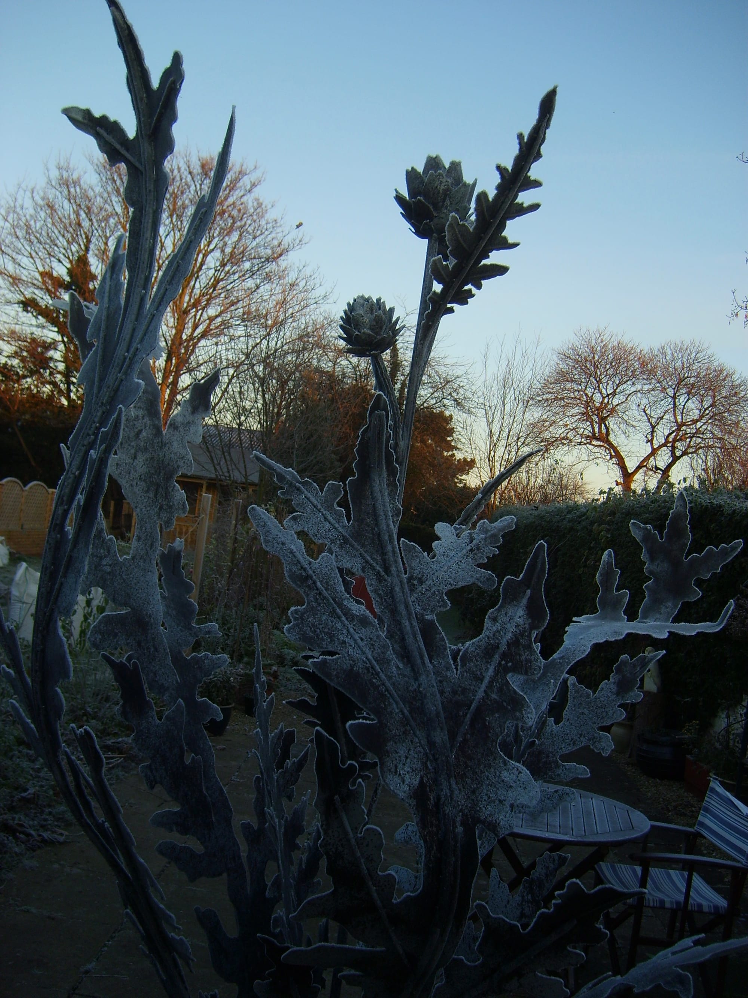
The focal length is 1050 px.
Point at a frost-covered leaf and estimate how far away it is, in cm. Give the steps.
Location: (586, 720)
Opposite edges: (535, 777), (650, 652)
Apparent span = sqrt((650 - 535)**2 + (777 - 652)**2) = 170 px
Physical span ~ 30.6 cm
Distance from the camera = focal length * physical span / apparent span = 1050 * 30.6 / 170 = 189.0 cm
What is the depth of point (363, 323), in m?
1.980
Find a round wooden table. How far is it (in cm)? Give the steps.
Location: (573, 831)
Opposite edges: (481, 861), (644, 815)
Apparent span = sqrt((644 - 481)**2 + (861 - 815)**2) = 169 px
Physical span ~ 53.0 cm
Distance from the camera = focal length * physical span / apparent span = 1050 * 53.0 / 169 = 329.3 cm
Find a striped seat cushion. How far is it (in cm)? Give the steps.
Location: (664, 888)
Opposite edges: (595, 868), (726, 905)
Apparent span = sqrt((726 - 595)**2 + (905 - 868)**2) = 136 px
Physical span ~ 43.9 cm
Distance from the camera = focal length * physical span / apparent span = 1050 * 43.9 / 136 = 338.9 cm
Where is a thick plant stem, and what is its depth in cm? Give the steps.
Location: (417, 367)
Opposite edges: (399, 501), (435, 235)
Apparent span = sqrt((435 - 399)**2 + (501 - 235)**2) = 268 px
Physical span ~ 51.8 cm
Distance from the camera = focal length * physical span / apparent span = 1050 * 51.8 / 268 = 202.9 cm
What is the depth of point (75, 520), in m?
1.715
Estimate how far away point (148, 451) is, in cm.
177.3
